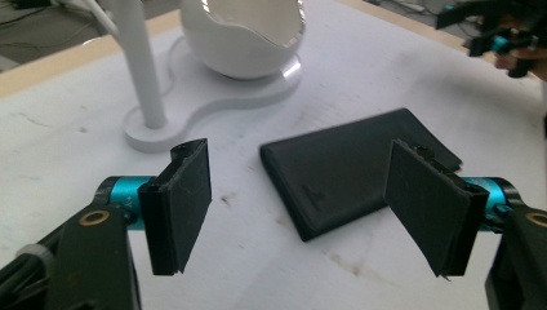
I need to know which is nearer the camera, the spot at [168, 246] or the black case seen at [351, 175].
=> the spot at [168, 246]
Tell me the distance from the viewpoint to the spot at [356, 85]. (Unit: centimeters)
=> 37.7 cm
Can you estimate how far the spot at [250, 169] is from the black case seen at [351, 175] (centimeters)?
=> 9.2 cm
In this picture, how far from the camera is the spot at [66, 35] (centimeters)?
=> 146.2 cm
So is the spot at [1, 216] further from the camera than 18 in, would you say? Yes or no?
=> no
